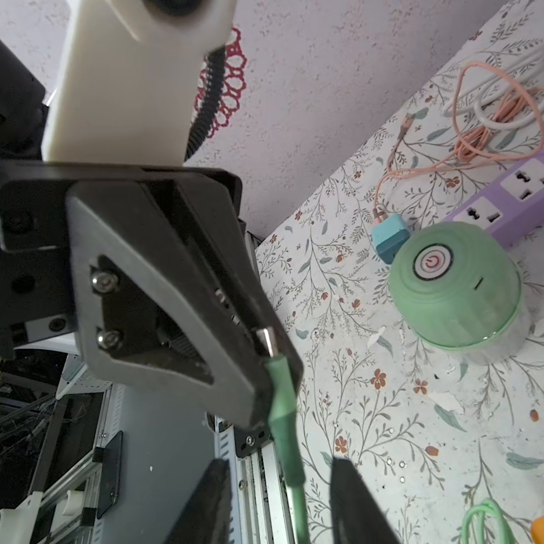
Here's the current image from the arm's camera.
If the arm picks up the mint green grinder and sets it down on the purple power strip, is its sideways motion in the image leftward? no
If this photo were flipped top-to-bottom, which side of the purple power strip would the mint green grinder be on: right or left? left
